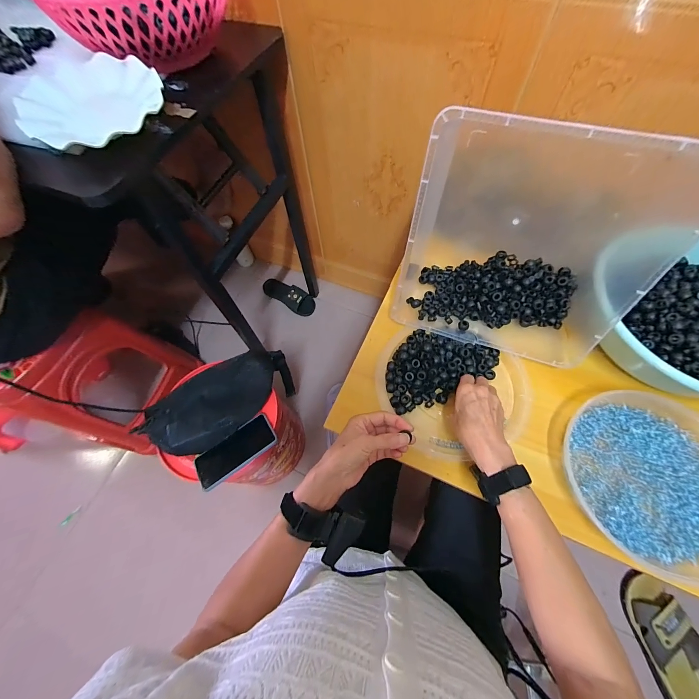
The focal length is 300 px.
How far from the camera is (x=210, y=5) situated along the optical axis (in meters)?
0.44

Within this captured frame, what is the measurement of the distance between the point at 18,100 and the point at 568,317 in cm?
87.1

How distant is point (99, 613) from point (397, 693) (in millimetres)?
1437

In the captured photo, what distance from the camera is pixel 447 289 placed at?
543 mm

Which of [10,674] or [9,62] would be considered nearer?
[9,62]

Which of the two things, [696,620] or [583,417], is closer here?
[583,417]

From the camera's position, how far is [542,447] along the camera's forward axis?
0.45m

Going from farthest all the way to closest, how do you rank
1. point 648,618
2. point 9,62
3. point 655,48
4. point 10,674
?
point 10,674 → point 648,618 → point 9,62 → point 655,48

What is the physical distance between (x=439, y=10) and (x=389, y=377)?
0.56 m

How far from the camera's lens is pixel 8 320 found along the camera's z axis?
53.4cm

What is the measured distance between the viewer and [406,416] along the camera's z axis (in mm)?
476

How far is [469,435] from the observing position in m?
0.38

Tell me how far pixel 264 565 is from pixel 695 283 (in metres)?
0.72

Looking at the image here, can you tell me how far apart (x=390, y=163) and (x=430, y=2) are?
0.836ft

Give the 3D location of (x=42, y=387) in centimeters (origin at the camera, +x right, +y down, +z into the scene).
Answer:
(-61.6, 7.7, 59.9)

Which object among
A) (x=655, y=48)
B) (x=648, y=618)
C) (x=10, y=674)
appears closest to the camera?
(x=655, y=48)

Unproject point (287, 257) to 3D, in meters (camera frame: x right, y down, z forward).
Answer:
(-0.247, -0.368, 1.201)

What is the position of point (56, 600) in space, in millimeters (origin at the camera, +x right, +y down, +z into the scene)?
(-954, 818, 975)

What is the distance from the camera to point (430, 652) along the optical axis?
23.3 centimetres

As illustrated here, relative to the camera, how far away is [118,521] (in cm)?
106.4

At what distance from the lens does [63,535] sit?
0.91 metres

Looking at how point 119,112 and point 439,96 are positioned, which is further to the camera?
point 439,96

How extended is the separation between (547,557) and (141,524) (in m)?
1.37
